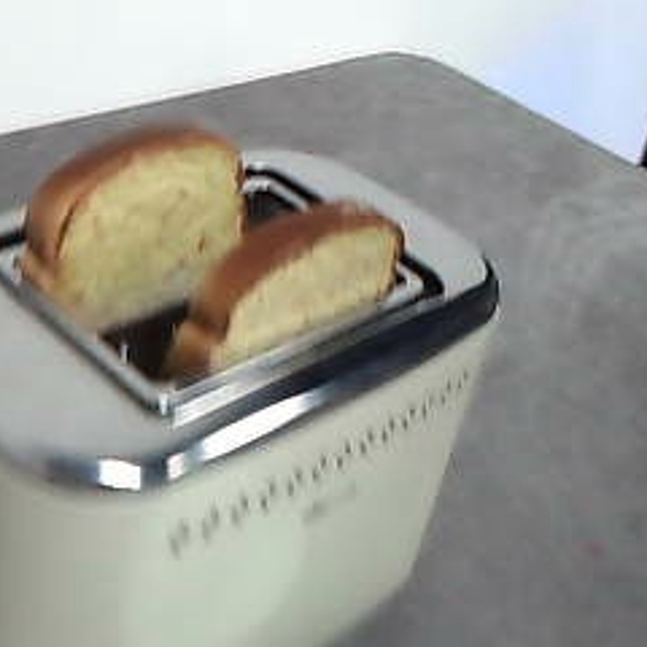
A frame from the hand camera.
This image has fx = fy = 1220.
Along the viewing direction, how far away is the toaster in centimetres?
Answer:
39.4 cm.
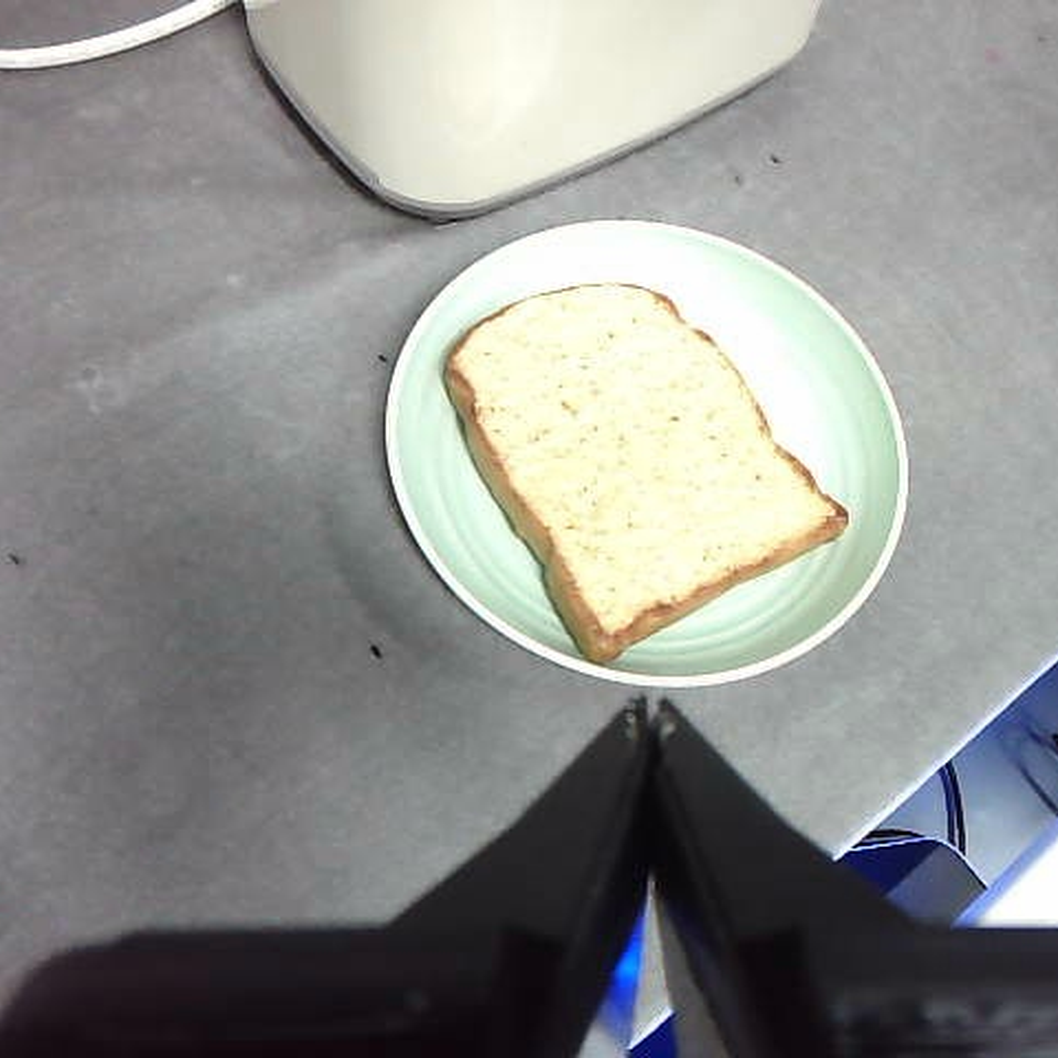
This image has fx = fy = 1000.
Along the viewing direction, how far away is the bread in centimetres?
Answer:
37.7 cm.
